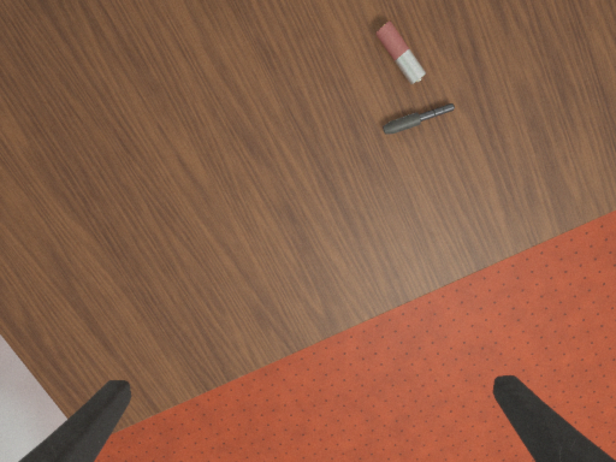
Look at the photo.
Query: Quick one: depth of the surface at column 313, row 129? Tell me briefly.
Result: Depth: 0.321 metres.
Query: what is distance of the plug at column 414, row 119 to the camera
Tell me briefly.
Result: 0.306 metres.
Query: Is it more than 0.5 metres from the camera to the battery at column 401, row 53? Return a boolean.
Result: false
